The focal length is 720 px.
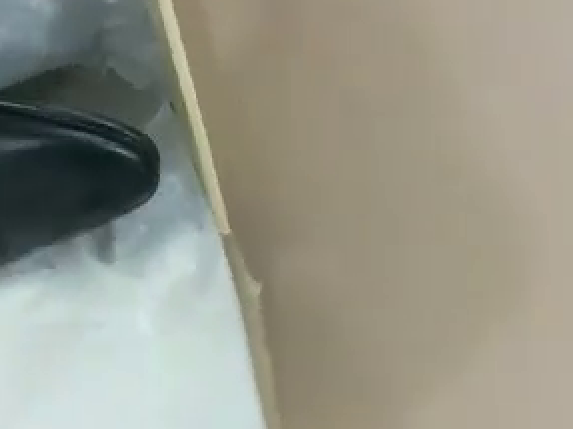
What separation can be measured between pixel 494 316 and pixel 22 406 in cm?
30.2

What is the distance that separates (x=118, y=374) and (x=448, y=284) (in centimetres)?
22.7

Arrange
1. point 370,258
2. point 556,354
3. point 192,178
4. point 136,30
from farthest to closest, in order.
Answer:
point 556,354 → point 370,258 → point 136,30 → point 192,178

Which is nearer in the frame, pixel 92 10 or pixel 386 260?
pixel 92 10

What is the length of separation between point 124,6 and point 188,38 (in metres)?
0.080

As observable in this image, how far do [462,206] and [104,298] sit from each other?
24.2 cm

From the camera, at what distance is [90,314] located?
0.974 ft

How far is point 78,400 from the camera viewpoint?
12.74 inches

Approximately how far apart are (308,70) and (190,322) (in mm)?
174

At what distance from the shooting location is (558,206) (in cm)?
45.6

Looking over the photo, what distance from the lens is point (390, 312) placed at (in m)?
0.450

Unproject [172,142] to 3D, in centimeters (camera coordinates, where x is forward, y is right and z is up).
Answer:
(30.1, -4.7, 3.0)

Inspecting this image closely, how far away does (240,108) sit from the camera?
1.332 ft

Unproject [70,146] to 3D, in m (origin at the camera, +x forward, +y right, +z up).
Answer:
(0.246, -0.075, 0.025)

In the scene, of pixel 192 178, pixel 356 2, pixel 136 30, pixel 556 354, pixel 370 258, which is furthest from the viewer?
pixel 556 354

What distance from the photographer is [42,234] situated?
25.7 cm

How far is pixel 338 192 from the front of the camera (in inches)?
16.81

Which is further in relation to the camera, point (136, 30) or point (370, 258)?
point (370, 258)

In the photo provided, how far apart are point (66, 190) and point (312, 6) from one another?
20.7 centimetres

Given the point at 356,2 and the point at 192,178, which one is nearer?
the point at 192,178

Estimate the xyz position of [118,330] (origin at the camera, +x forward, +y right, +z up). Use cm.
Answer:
(30.2, -7.2, -5.0)

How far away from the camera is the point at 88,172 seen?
0.251 m

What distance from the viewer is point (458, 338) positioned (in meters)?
0.464
